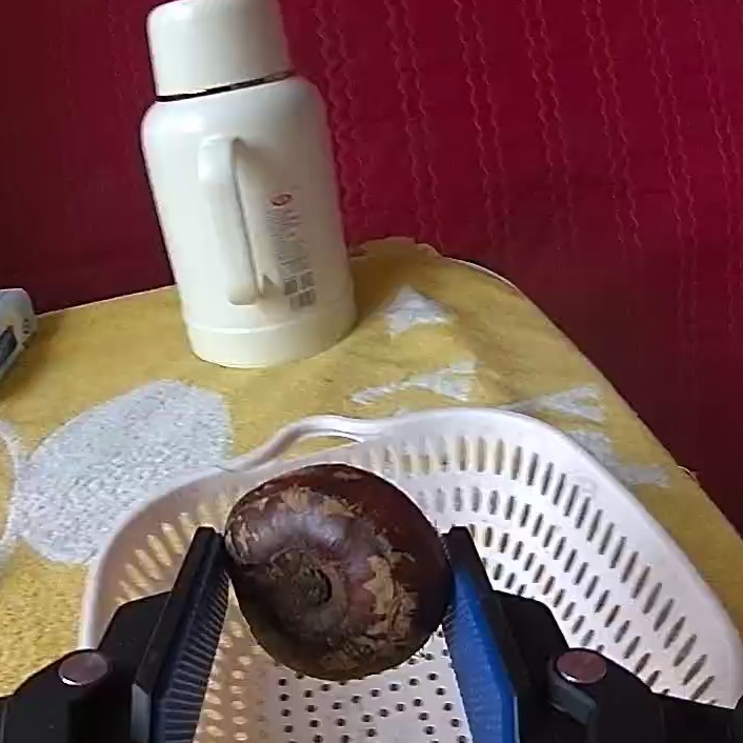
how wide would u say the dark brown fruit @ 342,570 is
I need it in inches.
1.5
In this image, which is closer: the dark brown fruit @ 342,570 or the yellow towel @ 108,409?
dark brown fruit
